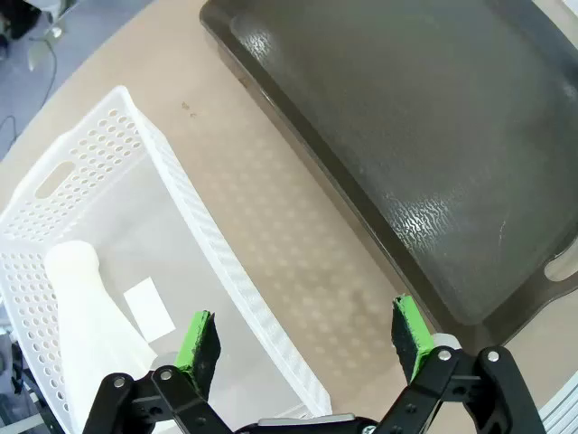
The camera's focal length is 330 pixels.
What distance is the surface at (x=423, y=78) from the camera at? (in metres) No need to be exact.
0.24 metres
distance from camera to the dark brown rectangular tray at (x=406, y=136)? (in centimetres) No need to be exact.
24 centimetres
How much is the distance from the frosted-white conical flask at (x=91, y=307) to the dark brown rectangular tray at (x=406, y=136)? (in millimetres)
280 millimetres
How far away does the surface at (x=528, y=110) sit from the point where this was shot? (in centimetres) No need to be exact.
22 centimetres
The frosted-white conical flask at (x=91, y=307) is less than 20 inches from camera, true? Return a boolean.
True
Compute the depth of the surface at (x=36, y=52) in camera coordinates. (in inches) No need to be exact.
62 inches
